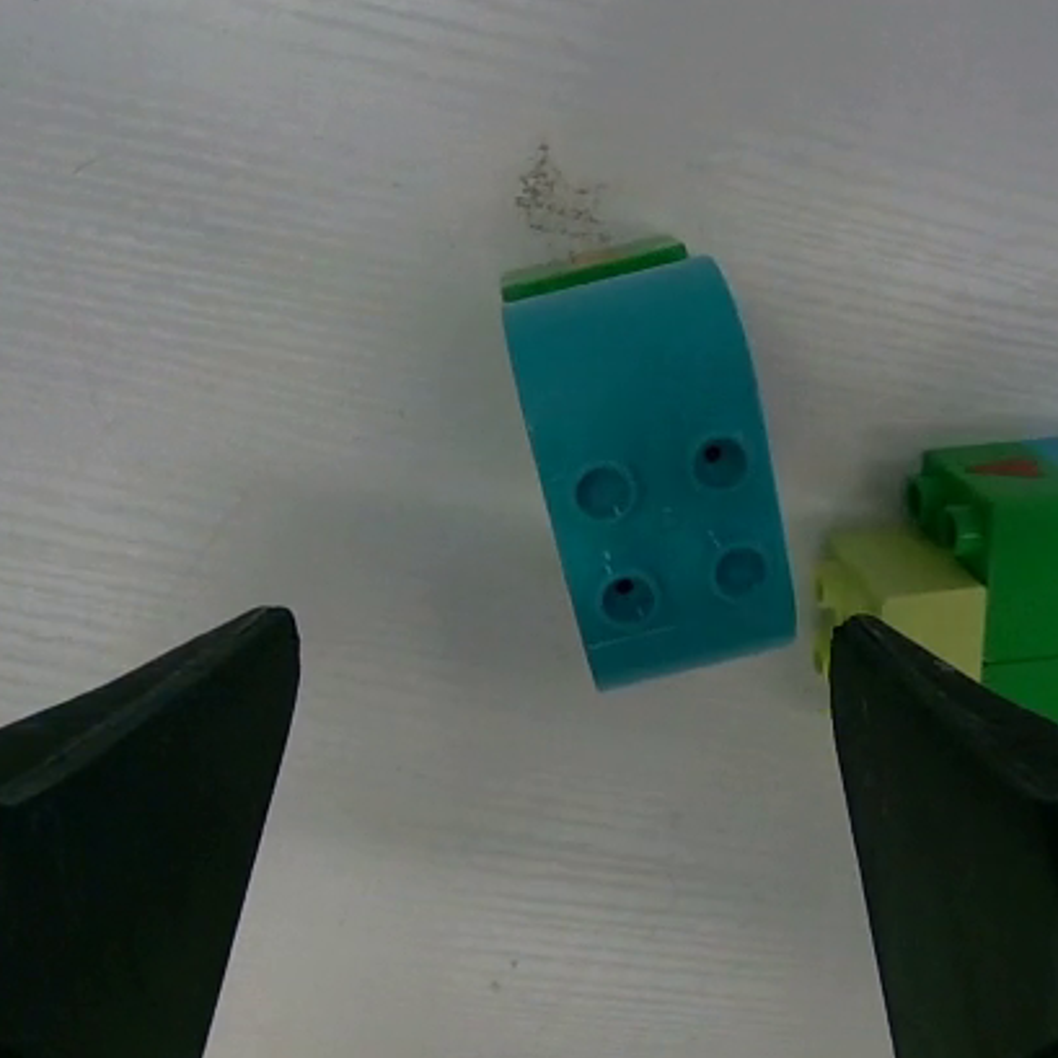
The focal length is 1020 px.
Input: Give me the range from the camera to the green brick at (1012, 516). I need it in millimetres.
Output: About 173 millimetres.
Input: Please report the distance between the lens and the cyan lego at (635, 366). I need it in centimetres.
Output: The cyan lego at (635, 366) sits about 13.4 centimetres away.
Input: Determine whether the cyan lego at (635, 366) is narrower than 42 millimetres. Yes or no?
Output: yes
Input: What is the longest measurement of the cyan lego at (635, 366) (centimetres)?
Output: Maybe 5.7 centimetres.
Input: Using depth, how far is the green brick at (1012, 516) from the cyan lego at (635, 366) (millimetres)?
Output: I get 79 millimetres.
